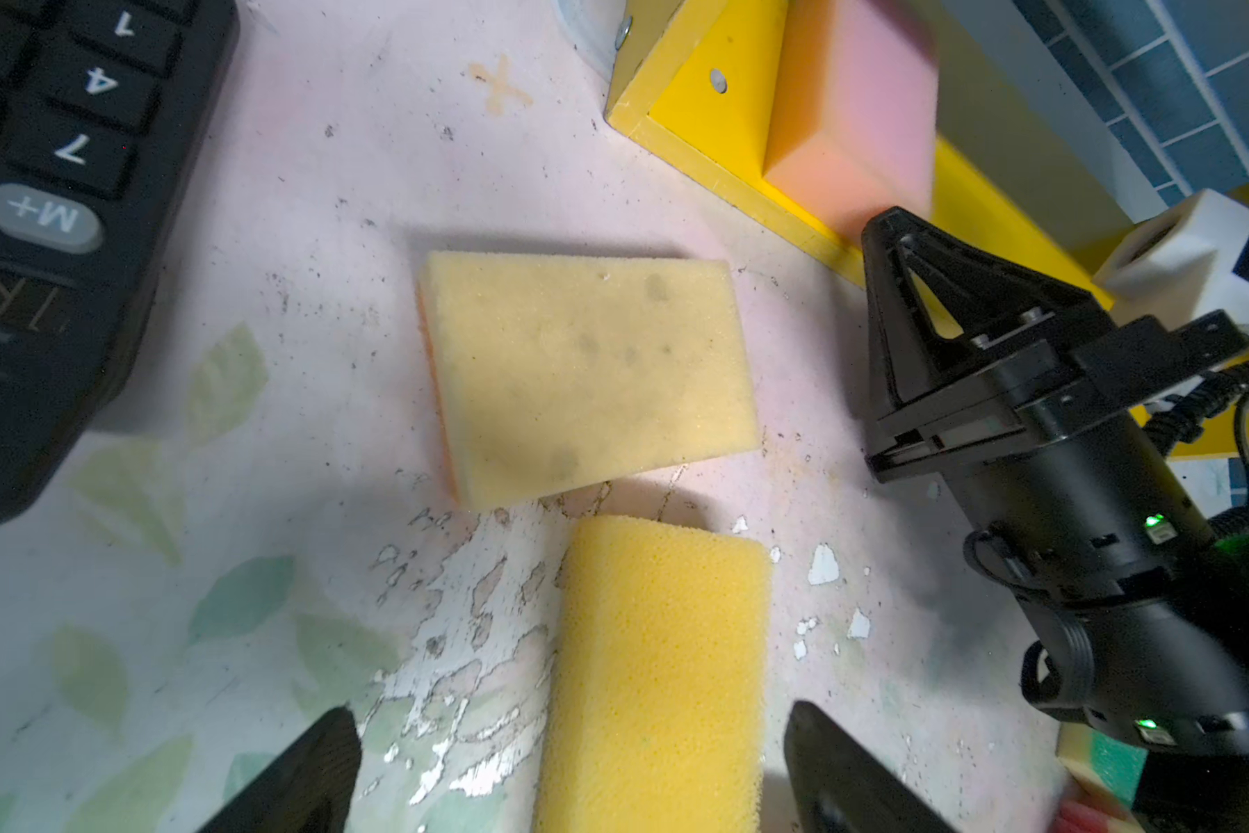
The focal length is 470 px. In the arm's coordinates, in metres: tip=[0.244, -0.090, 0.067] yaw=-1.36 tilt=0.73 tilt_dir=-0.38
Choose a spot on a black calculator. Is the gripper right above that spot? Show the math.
Black calculator: at (67, 92)
Where the gripper would land: (475, 651)
Gap right in the picture ≈ -0.098 m
Gap up in the picture ≈ 0.125 m
Picture right, in the arm's axes = (cos(yaw), sin(yaw)) = (cos(-1.36), sin(-1.36)) = (0.209, -0.978)
Picture up, in the arm's axes = (-sin(yaw), cos(yaw)) = (0.978, 0.209)
Move = gap right × picture right + gap up × picture up = -0.098 × (0.209, -0.978) + 0.125 × (0.978, 0.209) = (0.102, 0.122) m
Goal = tip + move = (0.244, -0.090) + (0.102, 0.122) = (0.346, 0.032) m
Distance to move = √(0.102² + 0.122²) = 0.159 m
Lined up (within 0.02 m)? 0.159 ≥ 0.02, so no
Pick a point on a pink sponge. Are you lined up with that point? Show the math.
Pink sponge: at (851, 147)
Where the gripper would land: (475, 651)
Gap right in the picture ≈ 0.137 m
Gap up in the picture ≈ 0.175 m
Picture right, in the arm's axes = (cos(yaw), sin(yaw)) = (cos(-1.36), sin(-1.36)) = (0.209, -0.978)
Picture up, in the arm's axes = (-sin(yaw), cos(yaw)) = (0.978, 0.209)
Move = gap right × picture right + gap up × picture up = 0.137 × (0.209, -0.978) + 0.175 × (0.978, 0.209) = (0.200, -0.097) m
Goal = tip + move = (0.244, -0.090) + (0.200, -0.097) = (0.444, -0.187) m
Distance to move = √(0.200² + (-0.097)²) = 0.222 m
Lined up (within 0.02 m)? 0.222 ≥ 0.02, so no
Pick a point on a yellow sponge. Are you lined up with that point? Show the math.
Yellow sponge: at (651, 753)
Where the gripper would land: (475, 651)
Gap right in the picture ≈ 0.046 m
Gap up in the picture ≈ -0.026 m
Picture right, in the arm's axes = (cos(yaw), sin(yaw)) = (cos(-1.36), sin(-1.36)) = (0.209, -0.978)
Picture up, in the arm's axes = (-sin(yaw), cos(yaw)) = (0.978, 0.209)
Move = gap right × picture right + gap up × picture up = 0.046 × (0.209, -0.978) + (-0.026) × (0.978, 0.209) = (-0.016, -0.050) m
Goal = tip + move = (0.244, -0.090) + (-0.016, -0.050) = (0.228, -0.140) m
Distance to move = √((-0.016)² + (-0.050)²) = 0.052 m
Lined up (within 0.02 m)? 0.052 ≥ 0.02, so no
